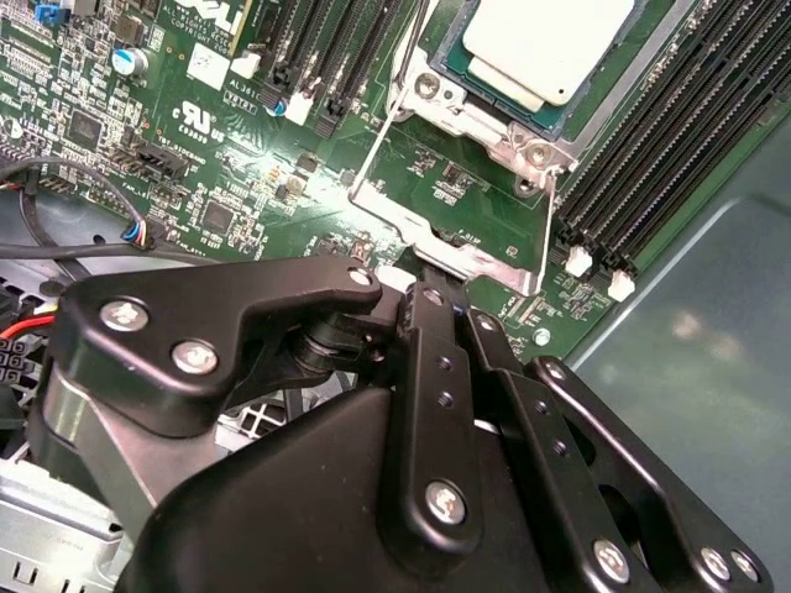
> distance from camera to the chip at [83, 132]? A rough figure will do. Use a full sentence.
From where the picture was taken, the chip at [83, 132] is about 19 cm away.
